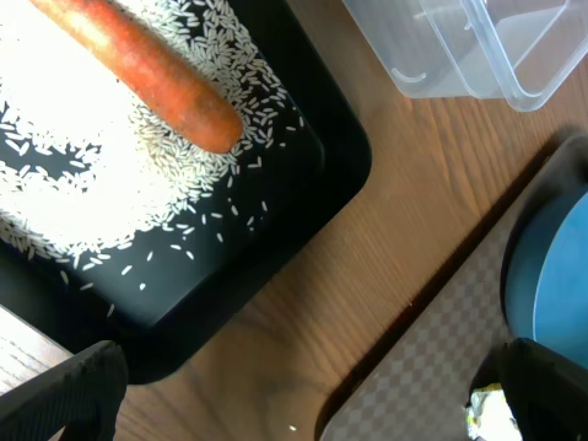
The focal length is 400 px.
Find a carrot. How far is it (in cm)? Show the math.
Position in the image: (128, 48)
Edges: (123, 81), (159, 41)
Apparent size = sqrt((159 - 123)^2 + (81 - 41)^2) = 54 px
True size: about 2.6 cm
Depth = focal length * true size / apparent size = 400 * 2.6 / 54 = 19.3 cm
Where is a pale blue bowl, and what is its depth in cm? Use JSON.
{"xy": [580, 261], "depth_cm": 42.9}
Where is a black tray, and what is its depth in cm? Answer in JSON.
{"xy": [166, 320], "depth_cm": 23.2}
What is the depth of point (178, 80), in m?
0.19
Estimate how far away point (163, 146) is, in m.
0.22
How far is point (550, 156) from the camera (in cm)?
37.8
